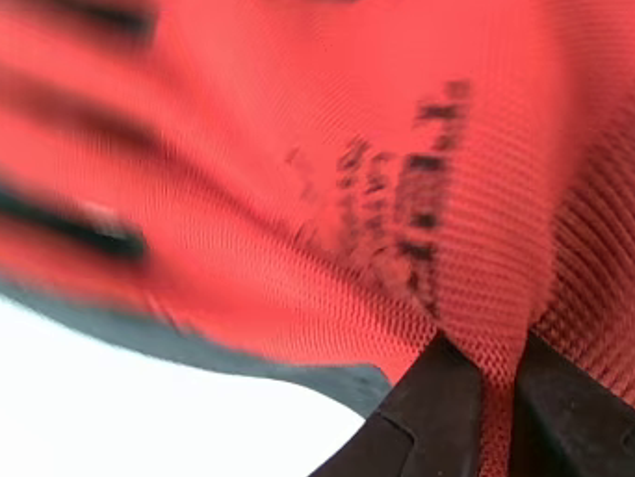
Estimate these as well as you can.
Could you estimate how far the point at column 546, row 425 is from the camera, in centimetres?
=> About 7.0 cm
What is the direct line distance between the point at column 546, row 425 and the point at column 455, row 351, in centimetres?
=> About 2.3 cm
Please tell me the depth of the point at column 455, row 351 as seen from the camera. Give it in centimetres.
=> About 9.2 cm
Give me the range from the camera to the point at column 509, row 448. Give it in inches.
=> About 3.4 in
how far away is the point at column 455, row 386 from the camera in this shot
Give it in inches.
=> About 3.1 in
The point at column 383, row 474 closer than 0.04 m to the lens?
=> No
